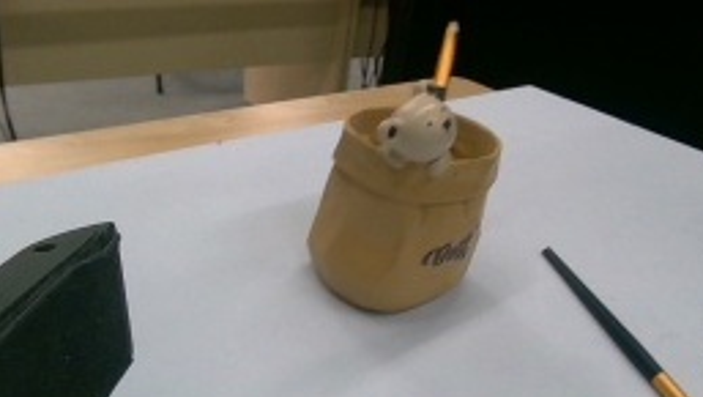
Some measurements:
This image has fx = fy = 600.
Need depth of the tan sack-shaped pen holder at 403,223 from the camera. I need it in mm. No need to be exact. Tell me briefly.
Around 254 mm.
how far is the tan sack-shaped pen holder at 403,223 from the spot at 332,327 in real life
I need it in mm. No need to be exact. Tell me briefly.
Straight line: 57 mm.
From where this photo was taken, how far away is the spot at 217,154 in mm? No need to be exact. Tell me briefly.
409 mm from the camera.
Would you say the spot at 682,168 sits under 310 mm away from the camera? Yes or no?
No
